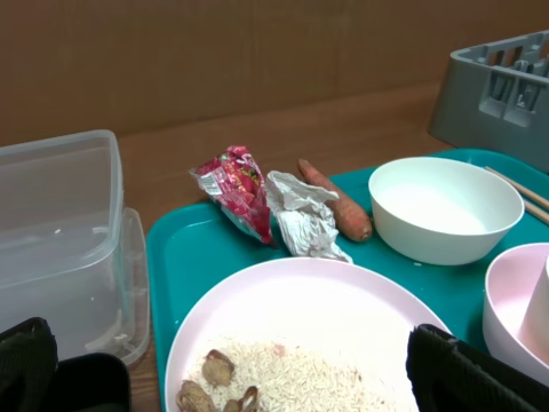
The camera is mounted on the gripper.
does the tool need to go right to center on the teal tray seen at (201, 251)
No
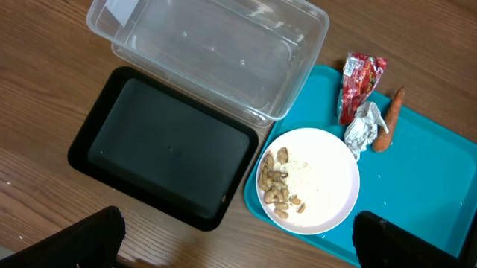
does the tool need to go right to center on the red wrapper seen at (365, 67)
Yes
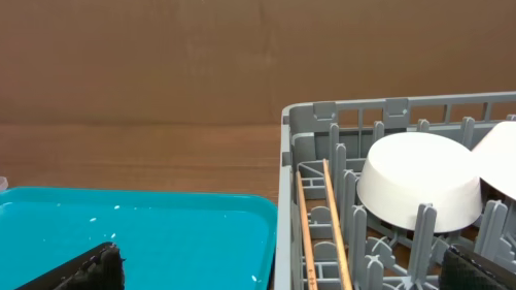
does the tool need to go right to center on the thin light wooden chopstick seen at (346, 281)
Yes
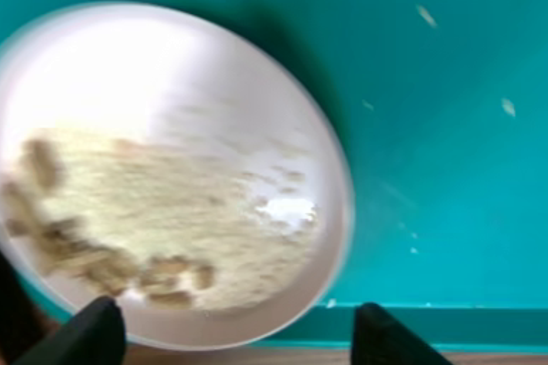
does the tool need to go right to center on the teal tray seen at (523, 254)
Yes
